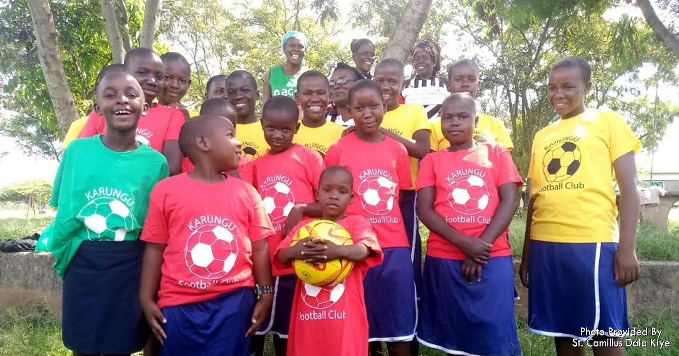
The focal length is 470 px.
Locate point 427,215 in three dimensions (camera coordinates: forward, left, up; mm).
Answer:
(2520, -477, -203)

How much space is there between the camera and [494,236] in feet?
7.82

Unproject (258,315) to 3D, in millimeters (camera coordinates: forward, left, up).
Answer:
(2107, 365, -620)

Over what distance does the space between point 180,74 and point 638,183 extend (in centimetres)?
280

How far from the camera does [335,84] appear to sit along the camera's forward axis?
3402 mm

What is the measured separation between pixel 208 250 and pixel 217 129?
56 cm

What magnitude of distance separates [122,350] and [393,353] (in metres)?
1.36

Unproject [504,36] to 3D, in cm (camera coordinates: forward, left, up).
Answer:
(1305, -461, 395)

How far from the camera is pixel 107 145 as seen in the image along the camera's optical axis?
216 centimetres

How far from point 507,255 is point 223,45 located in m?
15.5

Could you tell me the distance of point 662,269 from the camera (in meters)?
3.45

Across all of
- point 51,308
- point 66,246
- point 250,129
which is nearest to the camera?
point 66,246

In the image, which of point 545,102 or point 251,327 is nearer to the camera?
point 251,327

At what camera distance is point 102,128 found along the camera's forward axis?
249cm

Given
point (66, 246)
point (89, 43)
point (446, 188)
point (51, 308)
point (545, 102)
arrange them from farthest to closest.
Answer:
point (545, 102), point (89, 43), point (51, 308), point (446, 188), point (66, 246)

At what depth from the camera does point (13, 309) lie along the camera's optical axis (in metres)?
3.97

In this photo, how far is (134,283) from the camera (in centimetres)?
211

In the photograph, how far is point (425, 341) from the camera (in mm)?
2537

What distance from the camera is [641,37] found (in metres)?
8.50

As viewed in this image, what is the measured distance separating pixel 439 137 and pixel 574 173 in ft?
2.77

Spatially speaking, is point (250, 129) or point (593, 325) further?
point (250, 129)

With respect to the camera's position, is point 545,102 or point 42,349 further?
point 545,102

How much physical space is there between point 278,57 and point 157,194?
13.3 meters
